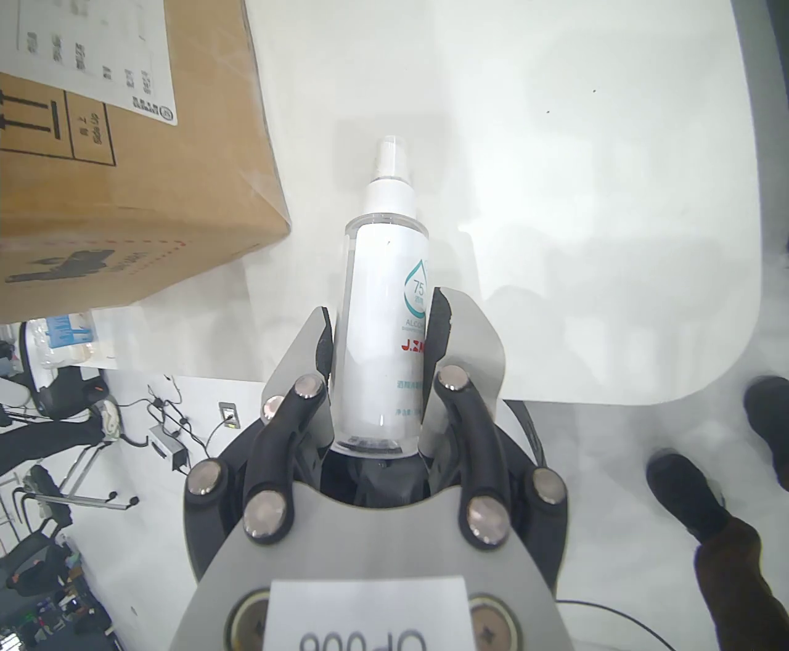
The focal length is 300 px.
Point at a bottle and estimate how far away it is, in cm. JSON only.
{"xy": [379, 333], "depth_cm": 10.8}
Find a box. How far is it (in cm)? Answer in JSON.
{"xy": [119, 204], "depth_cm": 11.7}
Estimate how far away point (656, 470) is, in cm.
59.7
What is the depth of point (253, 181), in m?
0.186
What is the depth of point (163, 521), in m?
1.780
